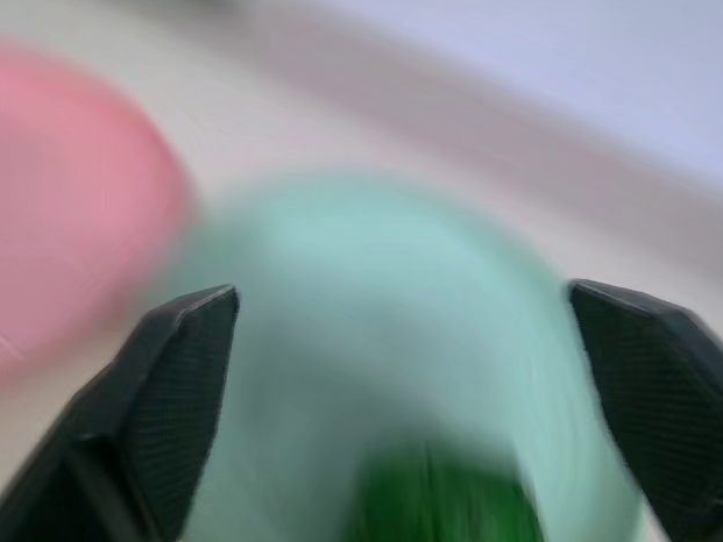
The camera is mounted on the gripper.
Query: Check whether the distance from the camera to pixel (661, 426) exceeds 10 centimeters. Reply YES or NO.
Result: NO
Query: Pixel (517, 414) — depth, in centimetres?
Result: about 18.4 centimeters
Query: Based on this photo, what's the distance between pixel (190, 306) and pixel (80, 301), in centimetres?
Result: about 10.9 centimeters
